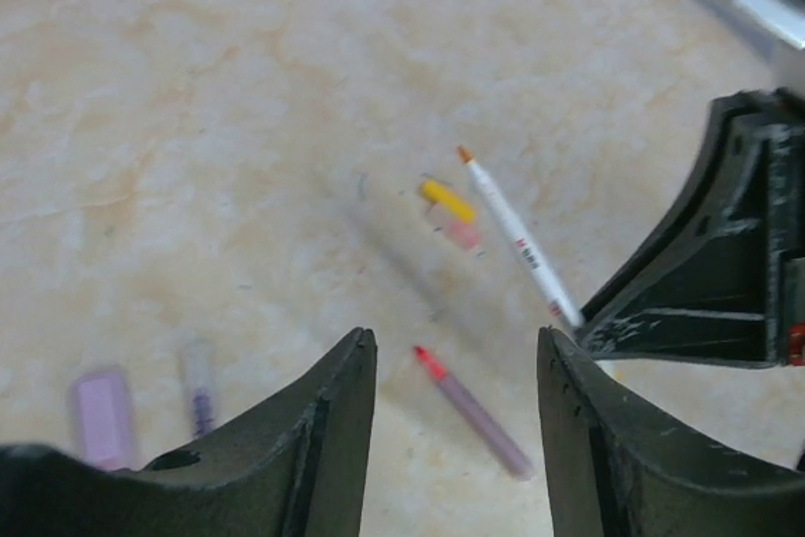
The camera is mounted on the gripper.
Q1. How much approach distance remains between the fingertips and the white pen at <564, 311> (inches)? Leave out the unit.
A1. 3.1

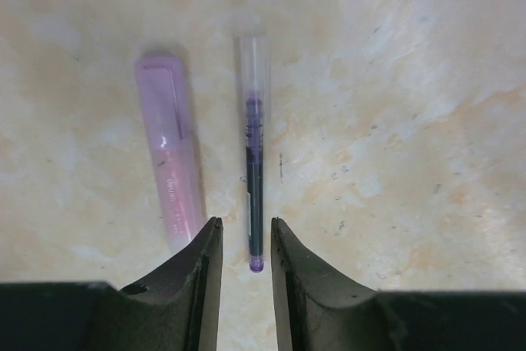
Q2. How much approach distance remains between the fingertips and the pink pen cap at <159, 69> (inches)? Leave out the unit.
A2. 2.4

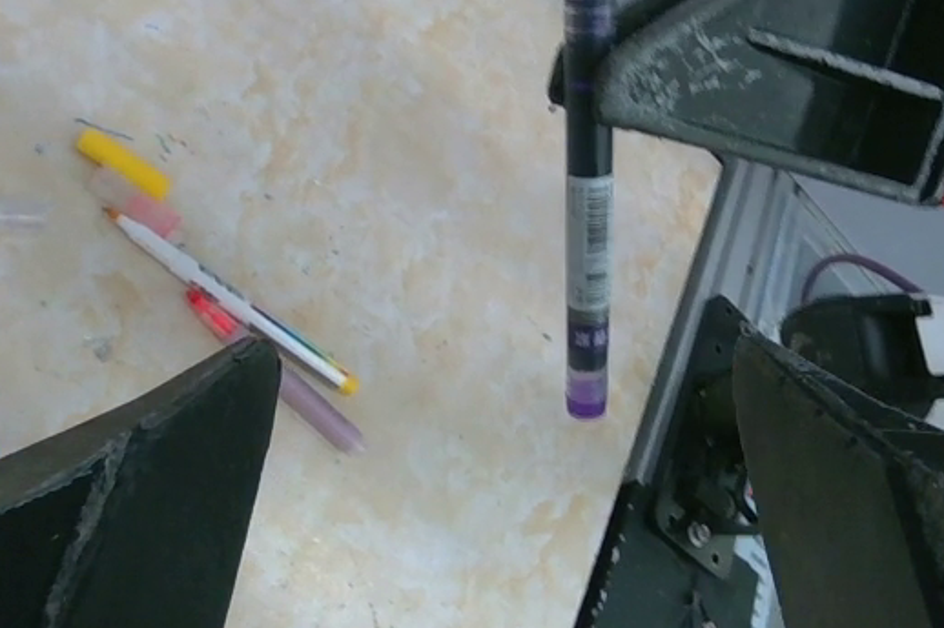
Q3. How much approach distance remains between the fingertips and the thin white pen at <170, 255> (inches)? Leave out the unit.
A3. 5.4

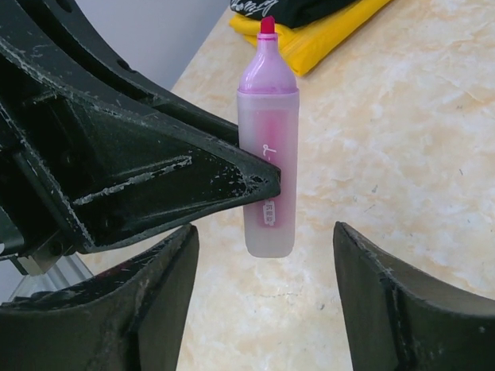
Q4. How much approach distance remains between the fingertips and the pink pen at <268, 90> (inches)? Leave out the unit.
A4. 0.9

